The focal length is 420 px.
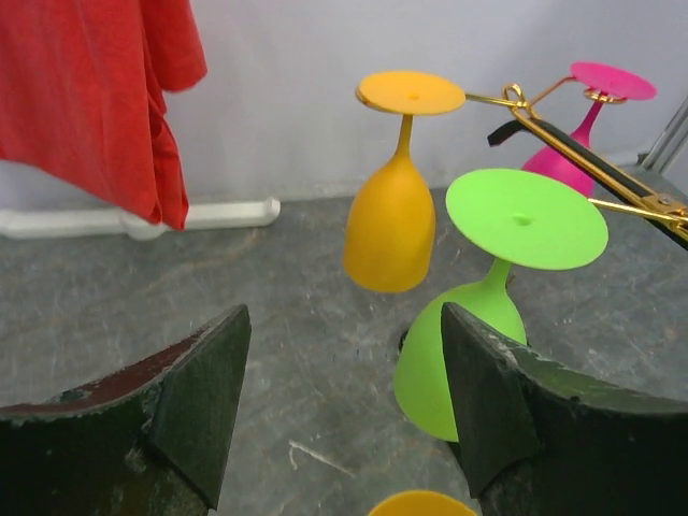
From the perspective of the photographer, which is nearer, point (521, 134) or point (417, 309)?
point (417, 309)

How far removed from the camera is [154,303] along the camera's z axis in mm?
502

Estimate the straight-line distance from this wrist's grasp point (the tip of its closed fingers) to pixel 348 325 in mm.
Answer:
355

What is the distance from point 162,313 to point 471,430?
45.8 cm

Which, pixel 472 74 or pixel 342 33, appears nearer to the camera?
pixel 342 33

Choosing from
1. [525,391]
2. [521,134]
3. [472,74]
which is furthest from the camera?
[521,134]

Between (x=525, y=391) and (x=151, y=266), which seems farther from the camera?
(x=151, y=266)

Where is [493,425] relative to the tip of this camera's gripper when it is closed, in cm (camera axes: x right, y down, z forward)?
(3.5, 1.9, -5.5)

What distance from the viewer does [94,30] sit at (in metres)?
0.251

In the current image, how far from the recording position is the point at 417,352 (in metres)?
0.262

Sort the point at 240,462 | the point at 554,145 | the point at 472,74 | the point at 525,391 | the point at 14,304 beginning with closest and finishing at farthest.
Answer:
the point at 525,391 → the point at 554,145 → the point at 240,462 → the point at 14,304 → the point at 472,74

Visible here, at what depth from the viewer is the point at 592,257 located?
0.178m

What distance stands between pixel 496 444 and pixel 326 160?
0.570m

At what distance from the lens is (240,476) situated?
37.6 cm

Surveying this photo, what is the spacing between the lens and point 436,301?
260mm

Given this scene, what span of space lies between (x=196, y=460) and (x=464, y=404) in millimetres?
71

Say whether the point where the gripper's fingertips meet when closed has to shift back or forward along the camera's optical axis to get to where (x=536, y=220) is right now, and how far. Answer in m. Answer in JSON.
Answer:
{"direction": "forward", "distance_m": 0.047}

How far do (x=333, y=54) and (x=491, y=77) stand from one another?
23.7cm

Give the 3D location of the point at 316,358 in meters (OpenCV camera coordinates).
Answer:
(-0.038, 0.112, 0.465)

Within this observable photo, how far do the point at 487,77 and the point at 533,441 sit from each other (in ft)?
2.031

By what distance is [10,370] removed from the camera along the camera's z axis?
43.1 cm

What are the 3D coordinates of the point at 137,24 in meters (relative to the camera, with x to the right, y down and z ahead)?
(-0.131, -0.143, 0.253)

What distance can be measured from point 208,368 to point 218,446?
2.5 cm

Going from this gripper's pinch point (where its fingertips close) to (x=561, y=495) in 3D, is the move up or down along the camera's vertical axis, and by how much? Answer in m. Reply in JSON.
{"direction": "down", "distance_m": 0.020}

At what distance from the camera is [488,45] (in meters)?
0.562

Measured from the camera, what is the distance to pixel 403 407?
0.291 metres

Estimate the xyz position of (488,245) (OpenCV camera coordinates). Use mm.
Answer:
(59, -5, 179)
